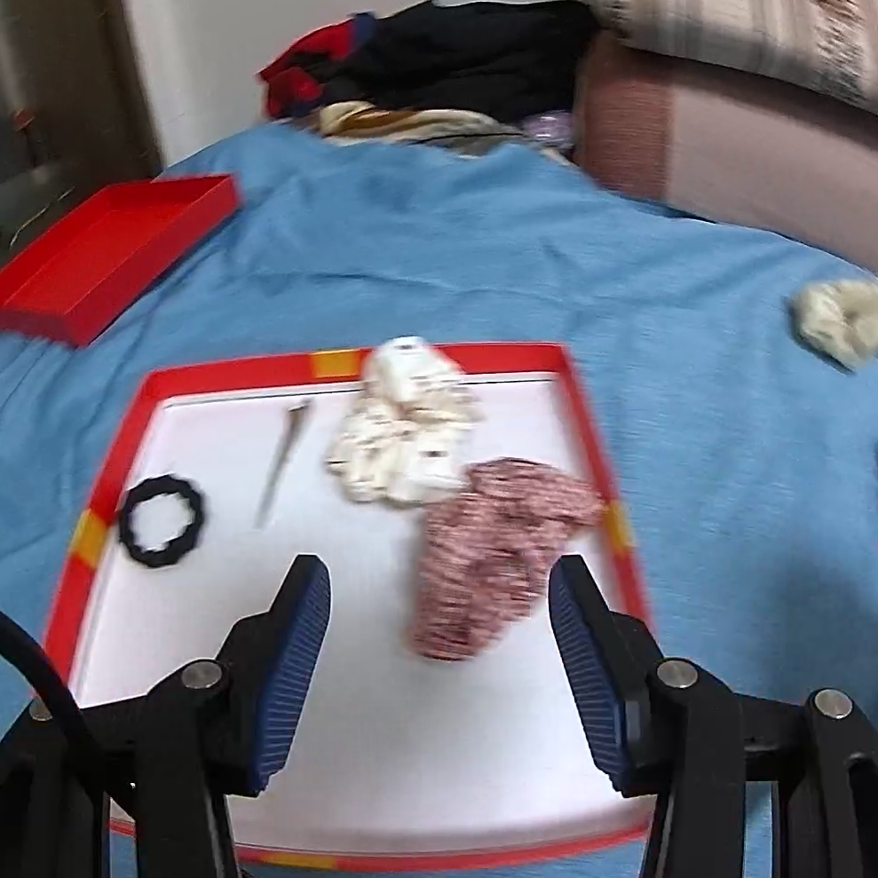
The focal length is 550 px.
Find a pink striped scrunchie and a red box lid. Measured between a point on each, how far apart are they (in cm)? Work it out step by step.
Pink striped scrunchie: pixel (491, 553), depth ≈ 20.9 cm
Red box lid: pixel (100, 260), depth ≈ 46.7 cm
Difference across the image ≈ 43.5 cm
Depth difference = 46.7 - 20.9 = 25.8 cm
Distance = √(difference across the image² + depth difference²) = √(43.5² + 25.8²) = 50.6 cm
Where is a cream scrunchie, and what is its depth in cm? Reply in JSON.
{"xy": [402, 429], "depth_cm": 26.2}
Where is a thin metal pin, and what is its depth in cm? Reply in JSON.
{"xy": [281, 455], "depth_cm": 29.2}
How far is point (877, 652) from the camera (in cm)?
19.9
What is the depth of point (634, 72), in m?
0.498
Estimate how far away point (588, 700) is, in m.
0.081
